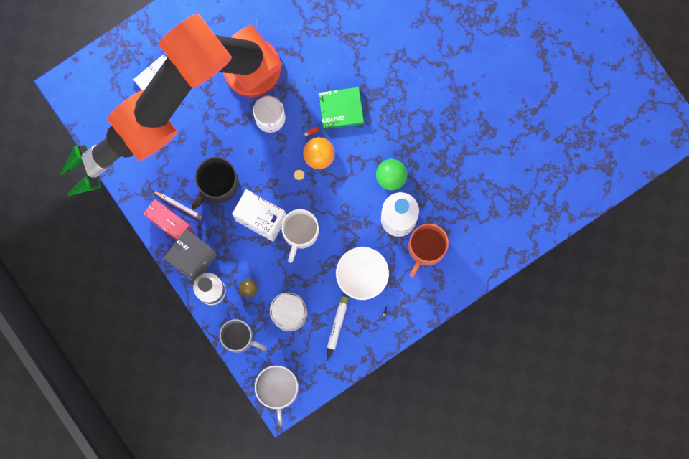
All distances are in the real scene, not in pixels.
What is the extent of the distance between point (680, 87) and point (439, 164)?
90.5 cm

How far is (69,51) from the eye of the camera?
5707mm

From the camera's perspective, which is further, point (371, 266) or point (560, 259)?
point (560, 259)

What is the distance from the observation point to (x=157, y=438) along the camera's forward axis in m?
5.629

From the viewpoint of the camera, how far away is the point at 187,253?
4.848 m

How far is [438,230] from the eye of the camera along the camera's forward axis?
196.81 inches

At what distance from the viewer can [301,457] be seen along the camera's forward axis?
562.5 centimetres

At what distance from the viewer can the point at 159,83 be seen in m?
4.476

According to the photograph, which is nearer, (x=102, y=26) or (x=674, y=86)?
(x=674, y=86)

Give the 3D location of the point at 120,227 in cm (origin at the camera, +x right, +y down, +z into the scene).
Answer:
(-53.7, -0.4, 567.1)

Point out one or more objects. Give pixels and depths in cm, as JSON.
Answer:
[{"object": "mug", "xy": [237, 336], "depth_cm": 502.4}, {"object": "ball", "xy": [248, 287], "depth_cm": 499.7}]

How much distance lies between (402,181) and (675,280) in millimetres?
962

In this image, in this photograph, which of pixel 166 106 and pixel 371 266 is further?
pixel 371 266

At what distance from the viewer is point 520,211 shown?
504.9cm

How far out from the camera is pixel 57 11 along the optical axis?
18.750 ft

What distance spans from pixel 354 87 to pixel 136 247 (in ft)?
2.895

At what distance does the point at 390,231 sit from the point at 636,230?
917mm

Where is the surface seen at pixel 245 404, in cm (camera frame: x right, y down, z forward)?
(-23.7, 41.9, 563.5)
